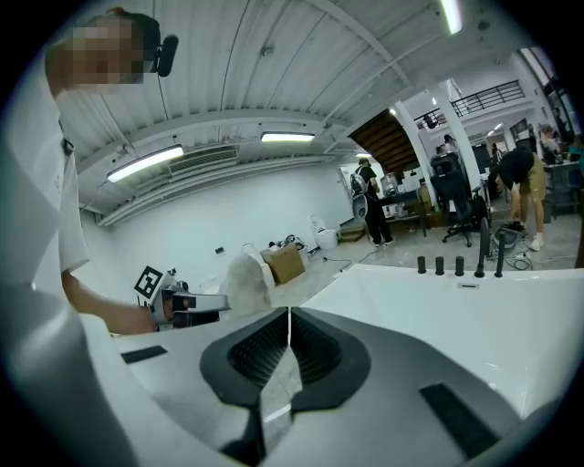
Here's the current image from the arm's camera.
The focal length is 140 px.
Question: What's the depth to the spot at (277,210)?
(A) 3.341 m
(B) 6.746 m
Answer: (A) 3.341 m

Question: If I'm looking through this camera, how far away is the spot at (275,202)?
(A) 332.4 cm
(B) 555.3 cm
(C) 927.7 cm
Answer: (A) 332.4 cm

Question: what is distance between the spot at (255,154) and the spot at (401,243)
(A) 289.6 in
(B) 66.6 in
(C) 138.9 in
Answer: (C) 138.9 in

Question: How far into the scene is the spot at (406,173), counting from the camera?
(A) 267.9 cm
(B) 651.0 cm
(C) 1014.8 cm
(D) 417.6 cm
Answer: (A) 267.9 cm

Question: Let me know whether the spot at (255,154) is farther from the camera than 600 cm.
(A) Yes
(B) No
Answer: (B) No

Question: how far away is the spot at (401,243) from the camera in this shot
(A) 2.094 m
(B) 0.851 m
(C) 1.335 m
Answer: (A) 2.094 m

